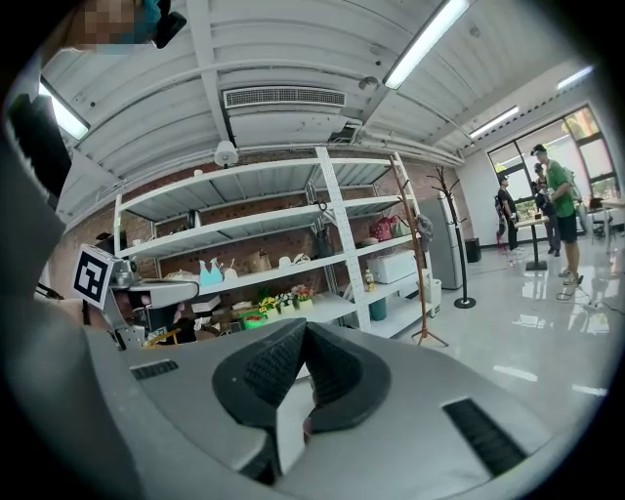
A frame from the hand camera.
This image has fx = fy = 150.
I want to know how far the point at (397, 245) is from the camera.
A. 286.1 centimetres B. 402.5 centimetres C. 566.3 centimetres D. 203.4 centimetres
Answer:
D
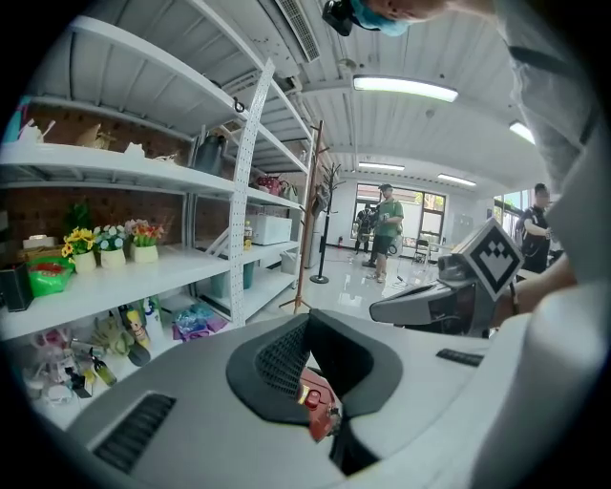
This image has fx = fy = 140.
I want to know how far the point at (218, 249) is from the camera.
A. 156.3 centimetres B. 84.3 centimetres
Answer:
B
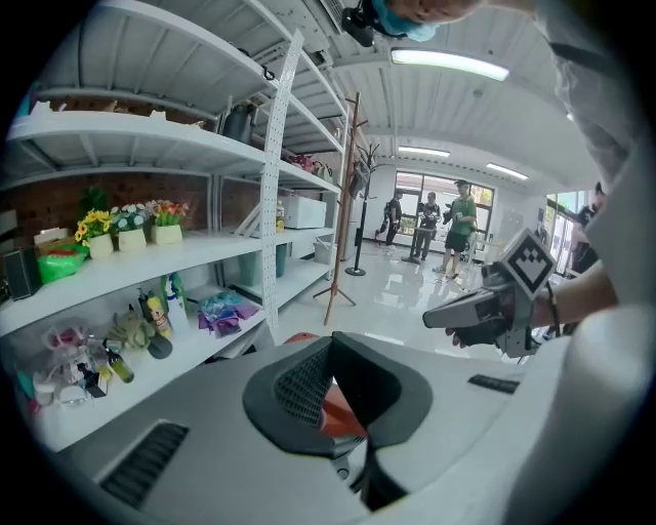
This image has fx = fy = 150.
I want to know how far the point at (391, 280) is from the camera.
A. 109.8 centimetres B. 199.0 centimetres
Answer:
B
